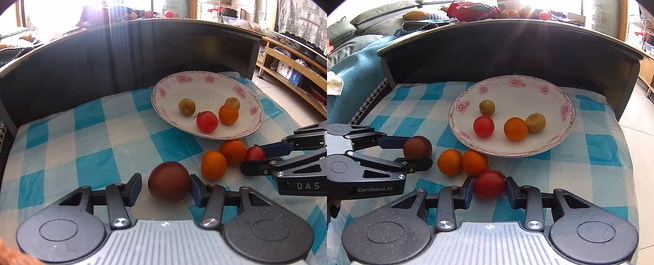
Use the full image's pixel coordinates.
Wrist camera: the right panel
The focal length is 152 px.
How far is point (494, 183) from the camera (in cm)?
14.2
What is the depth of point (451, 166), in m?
0.166
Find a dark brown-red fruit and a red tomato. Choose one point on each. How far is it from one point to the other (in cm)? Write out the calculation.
Dark brown-red fruit: pixel (417, 146), depth ≈ 17.6 cm
Red tomato: pixel (489, 184), depth ≈ 14.2 cm
Offset across the image ≈ 9.8 cm
Depth offset = 17.6 - 14.2 = 3.4 cm
Distance = √(offset across the image² + depth offset²) = √(9.8² + 3.4²) = 10.4 cm
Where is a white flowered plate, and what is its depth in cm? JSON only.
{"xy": [568, 126], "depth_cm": 16.3}
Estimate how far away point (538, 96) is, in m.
0.236
